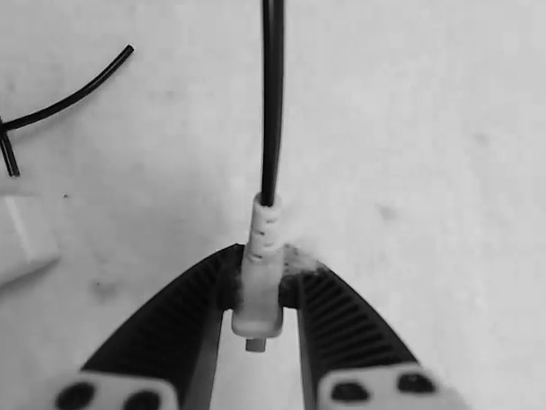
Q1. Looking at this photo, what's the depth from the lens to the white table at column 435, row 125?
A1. 0.172 metres

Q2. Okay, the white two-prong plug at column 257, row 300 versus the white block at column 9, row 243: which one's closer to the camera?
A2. the white two-prong plug

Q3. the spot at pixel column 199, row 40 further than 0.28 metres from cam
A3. no

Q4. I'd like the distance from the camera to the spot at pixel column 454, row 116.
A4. 0.172 metres

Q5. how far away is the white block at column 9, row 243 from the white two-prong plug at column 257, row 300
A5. 0.108 metres

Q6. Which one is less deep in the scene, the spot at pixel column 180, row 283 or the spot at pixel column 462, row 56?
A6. the spot at pixel column 180, row 283

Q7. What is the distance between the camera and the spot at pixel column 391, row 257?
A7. 0.169 metres

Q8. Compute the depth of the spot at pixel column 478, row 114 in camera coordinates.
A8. 0.171 metres

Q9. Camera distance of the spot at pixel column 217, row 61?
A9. 0.181 metres

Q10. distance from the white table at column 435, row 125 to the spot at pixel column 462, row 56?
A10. 0.033 metres

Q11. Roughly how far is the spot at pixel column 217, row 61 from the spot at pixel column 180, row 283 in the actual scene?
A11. 0.109 metres

